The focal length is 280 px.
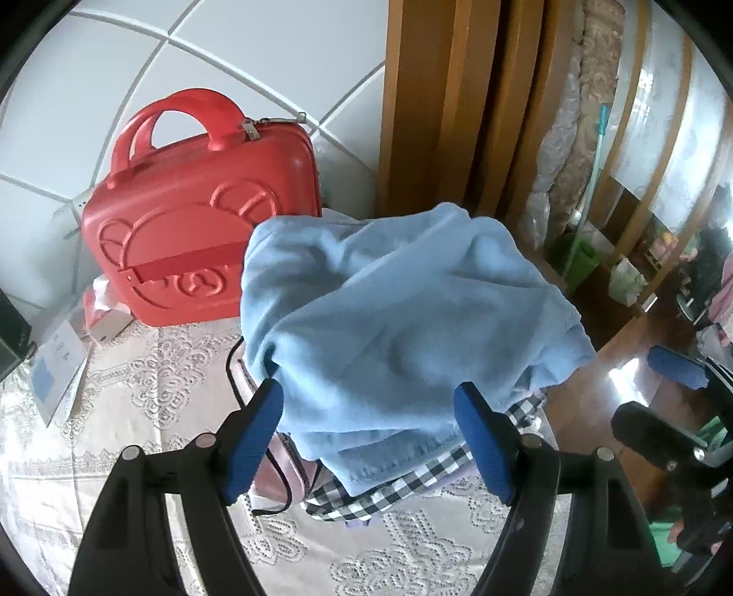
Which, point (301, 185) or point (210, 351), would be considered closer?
point (301, 185)

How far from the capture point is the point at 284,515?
0.721 feet

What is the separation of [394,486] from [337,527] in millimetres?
110

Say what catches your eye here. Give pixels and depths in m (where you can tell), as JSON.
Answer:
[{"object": "lace-covered desk", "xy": [151, 399]}, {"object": "red case", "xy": [197, 229], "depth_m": 0.222}, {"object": "light-blue garment", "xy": [394, 321]}]

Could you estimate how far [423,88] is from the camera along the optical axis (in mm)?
406

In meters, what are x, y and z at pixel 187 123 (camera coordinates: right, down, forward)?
(-0.347, -0.359, 0.373)

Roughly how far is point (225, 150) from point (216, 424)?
290 mm

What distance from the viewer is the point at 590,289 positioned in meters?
0.909

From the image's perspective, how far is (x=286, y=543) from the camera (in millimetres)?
201

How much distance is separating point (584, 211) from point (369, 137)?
0.791 meters

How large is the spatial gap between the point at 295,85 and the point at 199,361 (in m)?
0.513

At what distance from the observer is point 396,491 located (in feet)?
0.567

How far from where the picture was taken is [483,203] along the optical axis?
0.640m

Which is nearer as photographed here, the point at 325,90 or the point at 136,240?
the point at 136,240

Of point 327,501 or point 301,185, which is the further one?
point 301,185

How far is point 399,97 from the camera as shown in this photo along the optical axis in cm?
41.4

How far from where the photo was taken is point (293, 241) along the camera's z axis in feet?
0.645

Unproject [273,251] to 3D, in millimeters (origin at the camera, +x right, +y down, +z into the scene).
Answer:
(-67, -41, 191)
